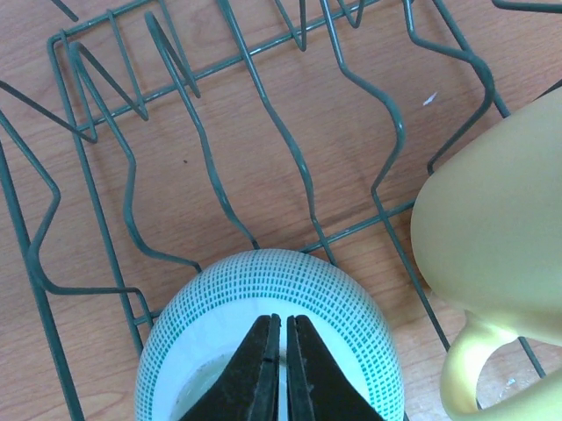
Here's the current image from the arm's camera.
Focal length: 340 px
What depth does the camera see point (518,186) at, in millimeters? -> About 85 millimeters.
Could you work out the distance between point (518,186) and point (330,320), in millimeters? -> About 68 millimeters.
Estimate depth: point (486,221). (Unit: millimeters) -> About 98 millimeters.
